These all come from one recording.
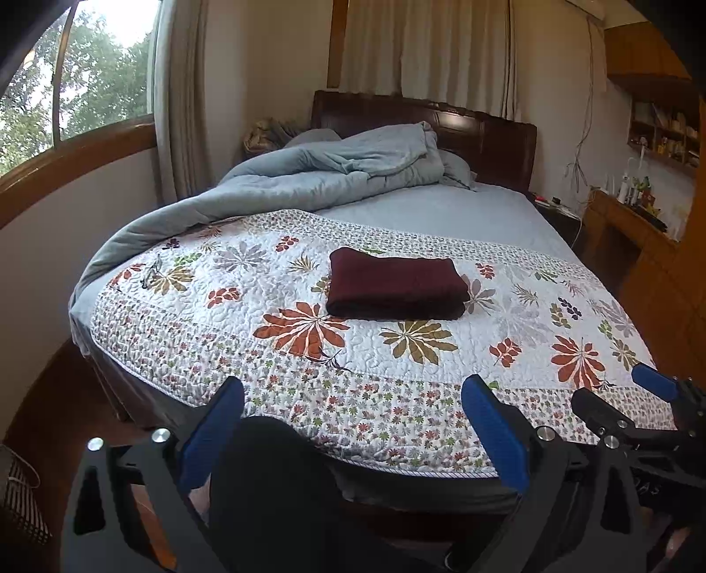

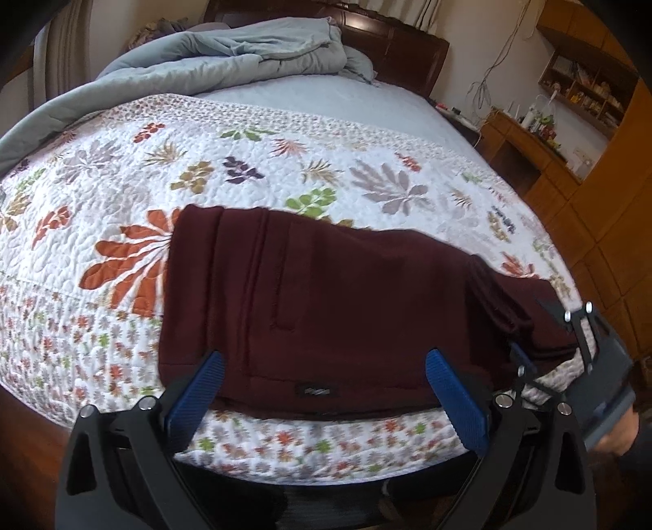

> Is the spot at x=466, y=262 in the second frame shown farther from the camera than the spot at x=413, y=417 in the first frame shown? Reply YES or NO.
NO
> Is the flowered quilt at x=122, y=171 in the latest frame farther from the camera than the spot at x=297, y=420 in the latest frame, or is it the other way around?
the flowered quilt at x=122, y=171 in the latest frame
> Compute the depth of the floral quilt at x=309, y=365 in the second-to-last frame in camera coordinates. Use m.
around 0.418 metres
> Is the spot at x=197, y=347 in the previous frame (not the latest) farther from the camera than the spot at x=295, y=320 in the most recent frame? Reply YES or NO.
YES
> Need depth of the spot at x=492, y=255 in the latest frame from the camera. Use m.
around 0.377 metres
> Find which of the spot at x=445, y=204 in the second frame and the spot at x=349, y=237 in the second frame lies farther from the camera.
the spot at x=445, y=204 in the second frame
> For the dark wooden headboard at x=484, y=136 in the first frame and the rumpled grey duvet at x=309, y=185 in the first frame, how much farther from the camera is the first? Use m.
around 0.534 metres
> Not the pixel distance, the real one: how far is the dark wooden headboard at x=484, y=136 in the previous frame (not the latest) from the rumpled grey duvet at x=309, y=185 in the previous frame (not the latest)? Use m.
around 1.434 metres
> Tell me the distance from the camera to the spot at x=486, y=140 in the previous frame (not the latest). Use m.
around 1.519 metres
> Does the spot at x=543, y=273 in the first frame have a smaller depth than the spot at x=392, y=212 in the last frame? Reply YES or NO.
NO
